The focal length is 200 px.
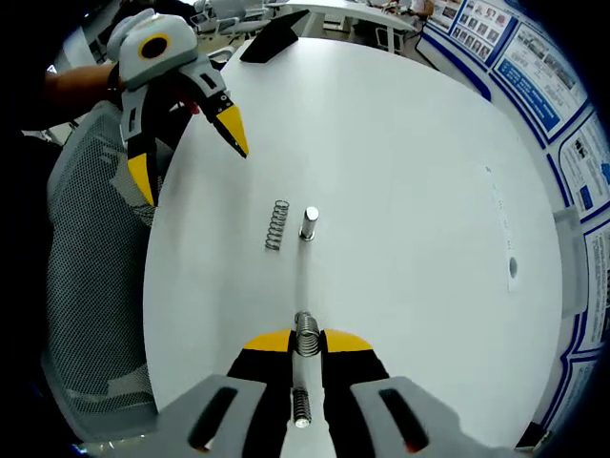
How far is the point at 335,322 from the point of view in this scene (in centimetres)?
18.9

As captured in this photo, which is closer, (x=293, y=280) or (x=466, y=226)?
(x=293, y=280)

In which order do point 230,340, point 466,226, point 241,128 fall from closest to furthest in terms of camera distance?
1. point 241,128
2. point 230,340
3. point 466,226

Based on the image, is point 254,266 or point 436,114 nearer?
point 254,266

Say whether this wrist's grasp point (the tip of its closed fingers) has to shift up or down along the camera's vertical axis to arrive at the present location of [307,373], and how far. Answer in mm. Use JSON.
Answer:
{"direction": "down", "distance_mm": 81}

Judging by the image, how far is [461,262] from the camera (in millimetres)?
220

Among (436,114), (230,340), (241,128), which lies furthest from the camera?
(436,114)

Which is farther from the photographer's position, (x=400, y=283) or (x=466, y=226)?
(x=466, y=226)

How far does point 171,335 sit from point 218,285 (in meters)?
0.09

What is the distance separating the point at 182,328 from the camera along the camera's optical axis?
0.17 meters

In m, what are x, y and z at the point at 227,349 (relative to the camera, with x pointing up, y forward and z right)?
(-0.119, 0.173, -0.085)

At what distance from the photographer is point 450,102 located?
0.35 m

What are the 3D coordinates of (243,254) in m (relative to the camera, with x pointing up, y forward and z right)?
(-0.020, 0.204, -0.069)

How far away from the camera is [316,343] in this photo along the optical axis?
11.0cm

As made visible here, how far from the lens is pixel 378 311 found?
0.20 m

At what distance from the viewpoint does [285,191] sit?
0.23m

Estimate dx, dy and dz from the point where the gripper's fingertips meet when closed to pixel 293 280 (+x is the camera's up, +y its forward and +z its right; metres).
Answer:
(0.017, 0.075, -0.020)

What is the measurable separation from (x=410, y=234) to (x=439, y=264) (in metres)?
0.06

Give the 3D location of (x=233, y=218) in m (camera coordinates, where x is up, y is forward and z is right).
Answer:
(0.020, 0.214, -0.084)

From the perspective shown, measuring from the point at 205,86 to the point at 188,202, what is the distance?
141 millimetres

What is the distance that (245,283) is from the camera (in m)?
0.20

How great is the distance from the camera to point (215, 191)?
0.22m

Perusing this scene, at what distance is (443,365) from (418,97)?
51.2cm

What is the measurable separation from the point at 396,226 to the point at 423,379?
202 millimetres

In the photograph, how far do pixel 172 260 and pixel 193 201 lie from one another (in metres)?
0.08

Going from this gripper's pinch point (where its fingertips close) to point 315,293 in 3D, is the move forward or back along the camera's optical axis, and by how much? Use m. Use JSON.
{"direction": "forward", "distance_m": 0.073}

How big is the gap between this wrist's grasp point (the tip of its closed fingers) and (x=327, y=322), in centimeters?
7.1
